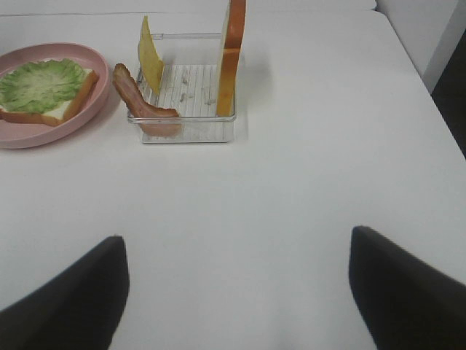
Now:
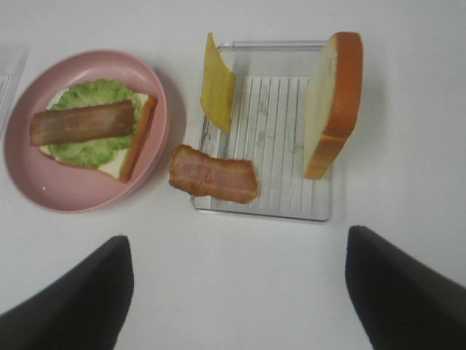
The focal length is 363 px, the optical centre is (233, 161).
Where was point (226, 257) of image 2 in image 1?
[155, 171]
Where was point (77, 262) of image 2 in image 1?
[13, 188]
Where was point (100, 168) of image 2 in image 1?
[45, 114]
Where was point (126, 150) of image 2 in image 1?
[70, 101]
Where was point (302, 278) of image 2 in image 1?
[218, 177]
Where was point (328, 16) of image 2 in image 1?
hidden
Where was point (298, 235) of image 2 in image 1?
[214, 152]
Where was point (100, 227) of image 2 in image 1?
[39, 161]
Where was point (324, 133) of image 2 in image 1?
[224, 47]
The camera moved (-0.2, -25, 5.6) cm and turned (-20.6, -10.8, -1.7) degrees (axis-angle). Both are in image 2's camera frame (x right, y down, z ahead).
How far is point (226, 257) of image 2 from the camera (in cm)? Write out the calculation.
Same point in image 1: (155, 171)
Lens distortion: small
Corrected for the turn = (155, 171) rotated by (20.6, 10.8, 1.7) degrees = (225, 35)
Parallax in y = 35 − 257 = -222 px
Pixels from centre = 35 − 161 = -126 px
Depth = (focal length × move down − pixels from centre × move ahead) ÷ parallax = (363 × (-25) − (-126) × 5.6) ÷ (-222) = (-9075 − (-705.6)) ÷ (-222) = -8369.4 ÷ (-222) = 37.7 cm
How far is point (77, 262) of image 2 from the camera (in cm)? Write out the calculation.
Same point in image 1: (13, 188)
Lens distortion: small
Corrected for the turn = (13, 188) rotated by (20.6, 10.8, 1.7) degrees = (93, 52)
Parallax in y = 52 − 262 = -210 px
Pixels from centre = 52 − 161 = -109 px
Depth = (focal length × move down − pixels from centre × move ahead) ÷ parallax = (363 × (-25) − (-109) × 5.6) ÷ (-210) = (-9075 − (-610.4)) ÷ (-210) = -8464.6 ÷ (-210) = 40.3 cm
